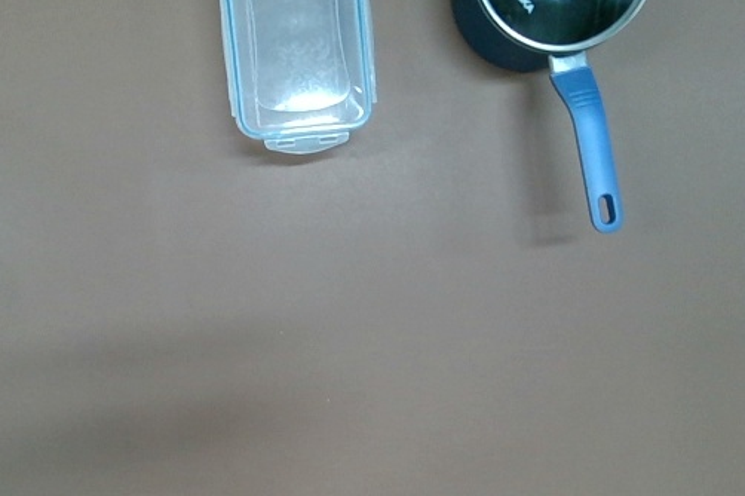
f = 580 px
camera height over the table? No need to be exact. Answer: 63 cm
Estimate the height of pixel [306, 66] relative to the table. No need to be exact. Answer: 6 cm
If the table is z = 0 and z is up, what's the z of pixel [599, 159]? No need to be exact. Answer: 10 cm
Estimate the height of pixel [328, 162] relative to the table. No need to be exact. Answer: 0 cm
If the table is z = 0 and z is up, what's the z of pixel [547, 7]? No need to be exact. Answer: 8 cm
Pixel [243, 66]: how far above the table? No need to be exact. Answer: 6 cm
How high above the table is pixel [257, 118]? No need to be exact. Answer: 6 cm
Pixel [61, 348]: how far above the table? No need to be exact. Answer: 0 cm
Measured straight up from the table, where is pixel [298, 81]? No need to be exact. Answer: 6 cm
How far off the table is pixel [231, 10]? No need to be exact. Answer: 6 cm
